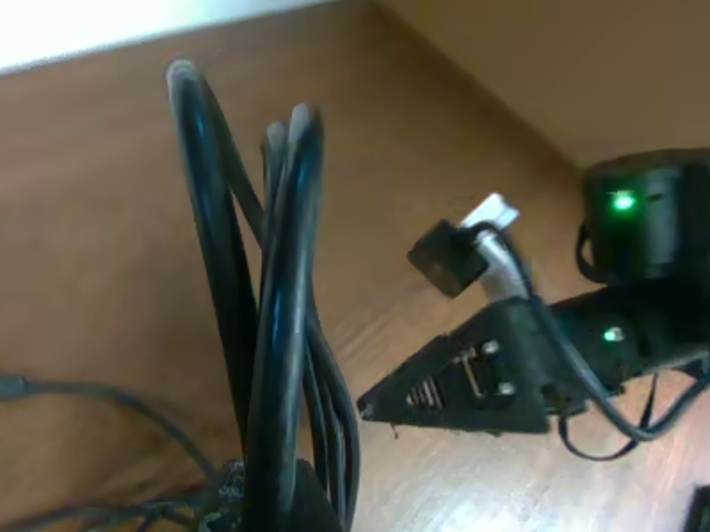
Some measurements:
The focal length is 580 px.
How far is the spot at (80, 321) to the tan panel located at (703, 38) in meters? No need to be exact. Return JSON.
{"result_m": 0.79}
Let me know the depth of the tan panel located at (703, 38). Use meters. No need to be exact. Return JSON.
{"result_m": 0.77}
How far away from the viewer does the spot at (235, 36) sit in meters? No need to be exact. Return JSON.
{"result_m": 0.72}
